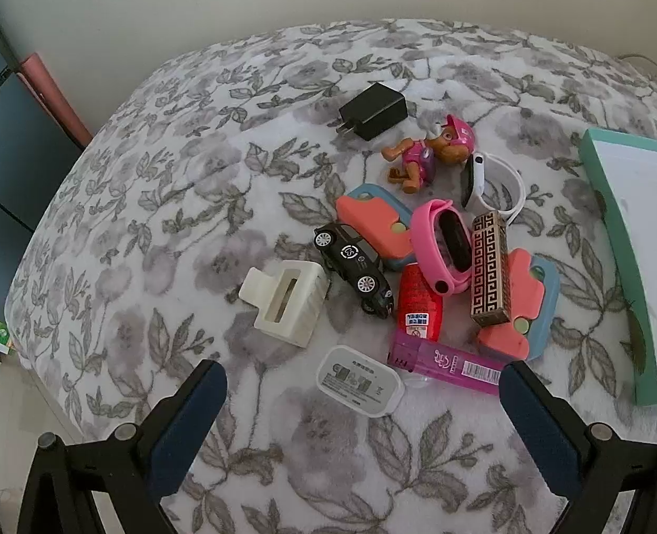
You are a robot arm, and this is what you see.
**Tell me the distance between the camera and the blanket at 193,183.
[A] 32.4 cm
[B] 45.5 cm
[C] 89.6 cm
[D] 63.8 cm**
A

**Of point 443,454 and point 403,162, which has the smaller depth?
[A] point 443,454
[B] point 403,162**
A

**depth from camera for point 551,358
[A] 10.5 cm
[B] 16.3 cm**
B

**Compare the depth of point 565,224 and point 294,0; which is closer to the camera?
[A] point 294,0
[B] point 565,224**
B

**Checking: how far is point 316,230 from my camera right now?
[A] 11.0 cm
[B] 21.5 cm**
B

**what is distance between the blanket at 193,183 and point 283,276
[A] 64.2 cm
[B] 34.9 cm
[C] 10.3 cm
[D] 18.9 cm**
D

